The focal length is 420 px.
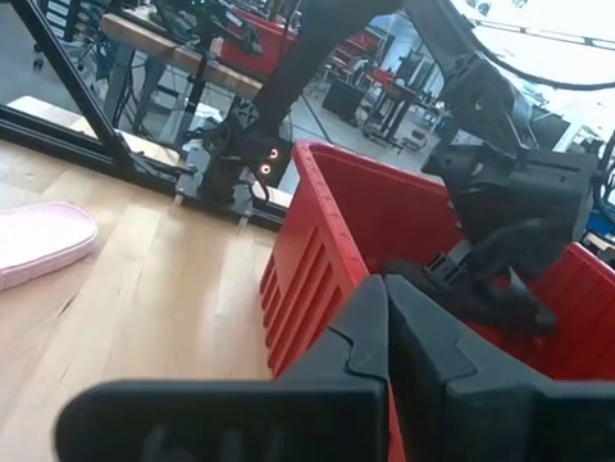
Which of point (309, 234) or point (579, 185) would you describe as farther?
point (309, 234)

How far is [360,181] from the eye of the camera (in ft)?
1.835

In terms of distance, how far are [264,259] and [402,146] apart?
4.729 m

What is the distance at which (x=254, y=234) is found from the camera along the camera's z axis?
2.293 feet

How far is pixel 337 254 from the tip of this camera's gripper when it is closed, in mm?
194

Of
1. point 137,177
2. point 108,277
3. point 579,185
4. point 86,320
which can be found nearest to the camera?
point 579,185

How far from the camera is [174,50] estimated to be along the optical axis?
1648mm

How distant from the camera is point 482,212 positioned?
410 millimetres

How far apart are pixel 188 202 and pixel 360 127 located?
4630 millimetres

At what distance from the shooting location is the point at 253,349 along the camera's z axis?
472 millimetres

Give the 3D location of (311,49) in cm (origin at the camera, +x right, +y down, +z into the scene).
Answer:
(0.7, -24.5, 56.0)

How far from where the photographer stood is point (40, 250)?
42.4 centimetres

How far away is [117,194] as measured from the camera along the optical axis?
623 mm

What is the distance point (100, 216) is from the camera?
0.564 meters

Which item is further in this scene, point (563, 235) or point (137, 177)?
point (137, 177)

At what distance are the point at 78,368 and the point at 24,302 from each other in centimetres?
9.2

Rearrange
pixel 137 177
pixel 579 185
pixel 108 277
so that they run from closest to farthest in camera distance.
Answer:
pixel 579 185, pixel 108 277, pixel 137 177

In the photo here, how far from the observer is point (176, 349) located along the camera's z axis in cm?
42.8

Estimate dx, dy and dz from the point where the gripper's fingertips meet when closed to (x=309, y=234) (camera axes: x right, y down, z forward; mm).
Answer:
(-16, -15, 306)

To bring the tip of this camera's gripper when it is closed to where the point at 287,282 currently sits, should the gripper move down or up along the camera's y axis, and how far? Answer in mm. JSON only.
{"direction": "down", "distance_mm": 38}

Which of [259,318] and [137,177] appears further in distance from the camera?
[137,177]

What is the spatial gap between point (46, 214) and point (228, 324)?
9.05 inches

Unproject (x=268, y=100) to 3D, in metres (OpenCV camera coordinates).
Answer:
(-0.057, -0.193, 0.622)

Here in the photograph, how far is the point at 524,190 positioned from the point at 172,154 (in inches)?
25.30

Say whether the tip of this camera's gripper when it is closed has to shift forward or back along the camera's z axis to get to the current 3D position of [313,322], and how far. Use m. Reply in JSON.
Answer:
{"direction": "forward", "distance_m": 0.245}

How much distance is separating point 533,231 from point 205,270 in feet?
1.305

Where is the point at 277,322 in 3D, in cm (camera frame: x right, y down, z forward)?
(-3.3, 10.2, 46.6)
